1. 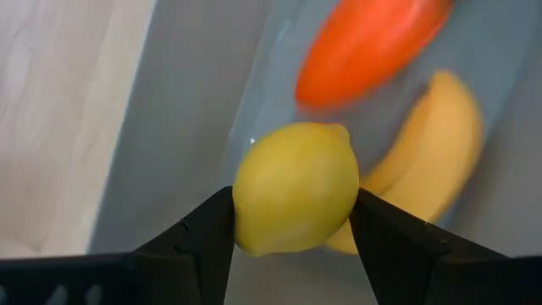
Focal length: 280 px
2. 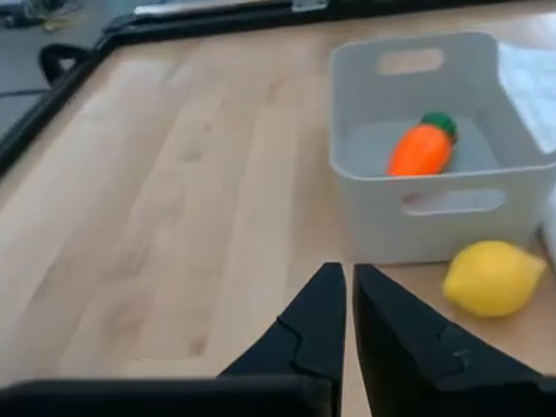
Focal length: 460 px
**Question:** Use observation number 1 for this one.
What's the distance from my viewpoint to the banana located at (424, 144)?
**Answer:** Looks like 4.1 inches.

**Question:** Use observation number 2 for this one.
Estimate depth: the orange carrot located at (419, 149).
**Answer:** 13.2 inches, roughly.

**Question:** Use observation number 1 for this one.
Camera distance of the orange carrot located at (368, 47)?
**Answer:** Maybe 4.0 inches.

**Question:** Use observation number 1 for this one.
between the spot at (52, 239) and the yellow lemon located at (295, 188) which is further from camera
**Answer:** The spot at (52, 239), it's more distant.

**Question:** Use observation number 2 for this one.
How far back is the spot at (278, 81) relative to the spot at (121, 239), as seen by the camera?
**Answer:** Something like 6.3 inches.

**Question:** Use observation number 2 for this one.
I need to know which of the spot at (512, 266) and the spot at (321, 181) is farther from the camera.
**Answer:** The spot at (321, 181), it's more distant.

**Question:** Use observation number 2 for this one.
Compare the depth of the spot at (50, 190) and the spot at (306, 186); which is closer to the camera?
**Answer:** The spot at (306, 186) is in front.

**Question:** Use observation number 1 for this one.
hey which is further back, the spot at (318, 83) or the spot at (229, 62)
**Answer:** It would be the spot at (229, 62).

